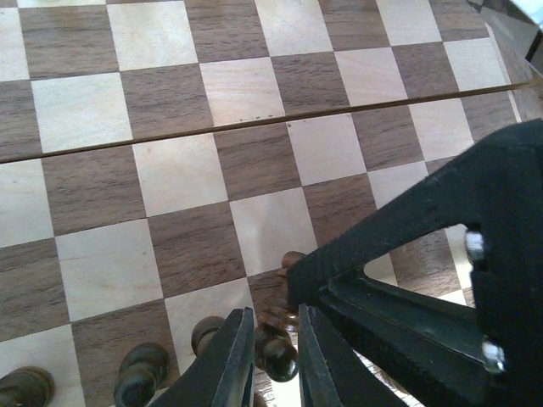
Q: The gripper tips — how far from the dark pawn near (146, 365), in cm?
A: I'd put it at 4.2 cm.
